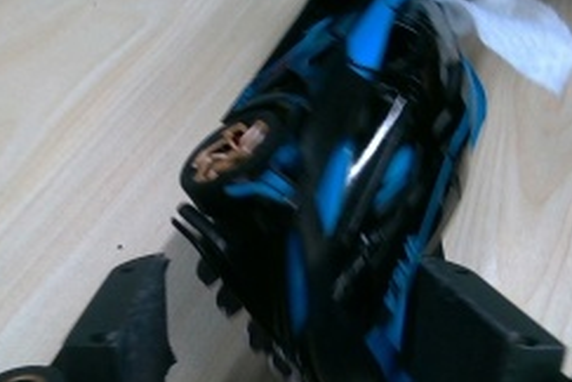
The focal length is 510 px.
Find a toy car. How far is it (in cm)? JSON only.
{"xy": [323, 178], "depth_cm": 8.3}
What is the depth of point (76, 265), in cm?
14.4
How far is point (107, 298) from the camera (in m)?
0.080
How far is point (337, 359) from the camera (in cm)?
8.5
